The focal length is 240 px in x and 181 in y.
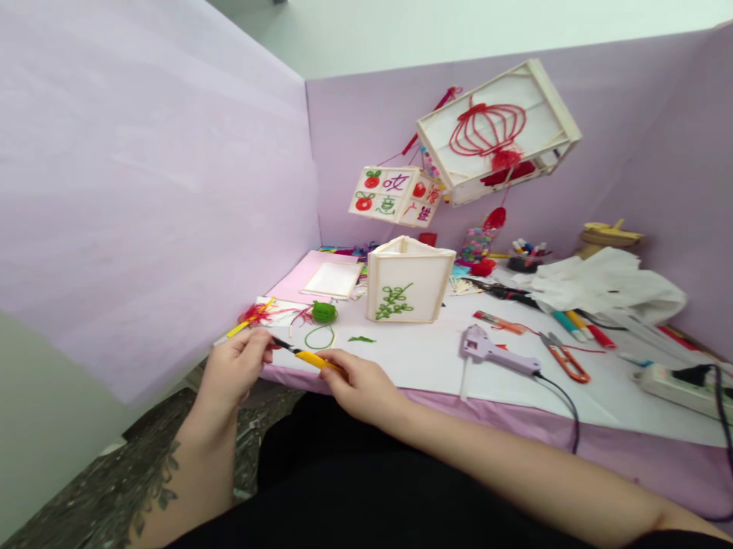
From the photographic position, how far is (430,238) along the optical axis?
779 mm

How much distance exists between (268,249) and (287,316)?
21.2 cm

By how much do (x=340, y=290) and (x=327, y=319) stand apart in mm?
136

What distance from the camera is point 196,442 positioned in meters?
0.21

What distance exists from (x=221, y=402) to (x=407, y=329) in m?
0.33

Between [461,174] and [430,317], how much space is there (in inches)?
14.45

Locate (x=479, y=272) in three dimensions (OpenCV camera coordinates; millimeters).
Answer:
(298, -6, 684)

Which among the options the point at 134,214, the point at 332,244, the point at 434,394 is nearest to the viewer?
the point at 134,214

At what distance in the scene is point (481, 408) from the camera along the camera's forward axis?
33.1 cm

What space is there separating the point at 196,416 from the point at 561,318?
0.62 meters

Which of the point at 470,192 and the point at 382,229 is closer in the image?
the point at 470,192

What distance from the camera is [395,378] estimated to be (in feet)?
1.18

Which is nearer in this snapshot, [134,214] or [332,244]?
[134,214]

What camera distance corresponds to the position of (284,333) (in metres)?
0.45

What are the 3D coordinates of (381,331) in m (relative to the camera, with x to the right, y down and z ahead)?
(0.027, 0.143, 0.462)

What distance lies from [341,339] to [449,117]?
0.59 meters

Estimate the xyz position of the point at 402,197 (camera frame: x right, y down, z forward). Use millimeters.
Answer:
(77, -227, 541)

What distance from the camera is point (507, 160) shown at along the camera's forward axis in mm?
440

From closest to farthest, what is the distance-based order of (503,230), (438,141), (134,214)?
(134,214)
(438,141)
(503,230)

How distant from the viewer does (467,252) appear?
0.77 metres

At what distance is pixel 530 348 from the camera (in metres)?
0.44

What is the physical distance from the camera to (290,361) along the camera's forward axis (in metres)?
0.39

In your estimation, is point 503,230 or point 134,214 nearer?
point 134,214
